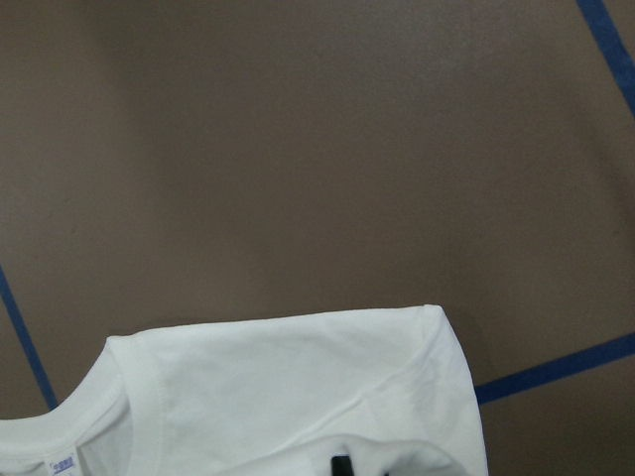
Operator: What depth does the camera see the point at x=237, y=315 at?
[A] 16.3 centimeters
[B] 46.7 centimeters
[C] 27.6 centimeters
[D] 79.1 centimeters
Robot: C
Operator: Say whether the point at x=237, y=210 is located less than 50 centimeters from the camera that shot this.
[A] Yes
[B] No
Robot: A
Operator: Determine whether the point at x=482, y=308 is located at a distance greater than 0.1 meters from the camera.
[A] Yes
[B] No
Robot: A
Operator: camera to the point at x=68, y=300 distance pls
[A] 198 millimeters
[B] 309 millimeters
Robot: B
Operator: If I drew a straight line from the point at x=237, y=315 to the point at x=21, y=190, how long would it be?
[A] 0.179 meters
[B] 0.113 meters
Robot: A
